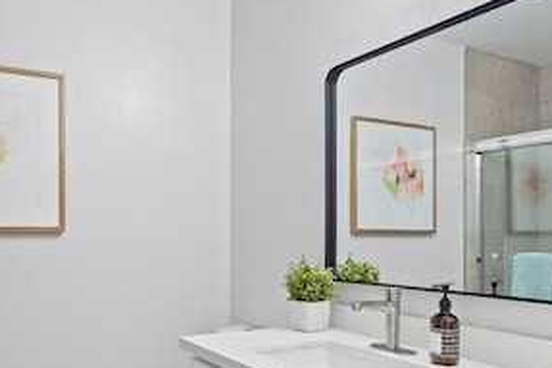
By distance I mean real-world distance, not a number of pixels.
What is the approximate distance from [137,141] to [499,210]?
5.05 feet

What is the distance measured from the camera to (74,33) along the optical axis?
2.45m

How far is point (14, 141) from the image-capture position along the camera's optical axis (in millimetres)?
2268

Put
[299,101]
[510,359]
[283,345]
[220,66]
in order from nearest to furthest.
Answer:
1. [510,359]
2. [283,345]
3. [299,101]
4. [220,66]

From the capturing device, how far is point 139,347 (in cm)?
248

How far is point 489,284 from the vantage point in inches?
62.6

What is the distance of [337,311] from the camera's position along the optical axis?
2.09 metres

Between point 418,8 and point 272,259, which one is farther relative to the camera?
point 272,259

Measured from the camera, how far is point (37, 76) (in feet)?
7.68

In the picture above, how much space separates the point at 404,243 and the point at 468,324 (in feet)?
1.18

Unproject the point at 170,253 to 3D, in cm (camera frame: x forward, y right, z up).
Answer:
(260, -47, -31)

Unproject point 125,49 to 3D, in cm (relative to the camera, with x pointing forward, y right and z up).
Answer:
(257, -64, 57)

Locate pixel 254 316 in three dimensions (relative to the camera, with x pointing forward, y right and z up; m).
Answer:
(2.53, -0.10, -0.57)

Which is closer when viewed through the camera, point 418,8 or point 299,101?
point 418,8

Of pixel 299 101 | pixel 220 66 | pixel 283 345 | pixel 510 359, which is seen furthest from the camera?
pixel 220 66

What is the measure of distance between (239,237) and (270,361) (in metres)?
1.19

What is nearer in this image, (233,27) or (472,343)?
(472,343)

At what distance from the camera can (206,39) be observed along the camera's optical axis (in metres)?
2.78

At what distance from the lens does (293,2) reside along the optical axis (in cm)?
243

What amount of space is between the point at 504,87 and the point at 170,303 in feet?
5.33

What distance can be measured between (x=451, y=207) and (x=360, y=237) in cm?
39

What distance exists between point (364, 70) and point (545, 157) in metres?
0.73

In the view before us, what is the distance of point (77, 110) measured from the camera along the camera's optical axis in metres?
2.43
